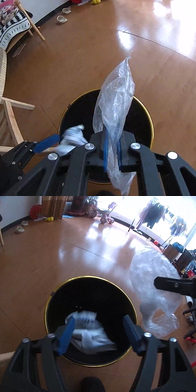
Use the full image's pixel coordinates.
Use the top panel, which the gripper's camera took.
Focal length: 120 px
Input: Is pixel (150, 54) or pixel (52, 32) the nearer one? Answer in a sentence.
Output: It's pixel (150, 54).
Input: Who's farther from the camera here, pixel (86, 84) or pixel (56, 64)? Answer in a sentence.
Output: I'd go with pixel (56, 64).
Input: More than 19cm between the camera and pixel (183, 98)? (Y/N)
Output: Y
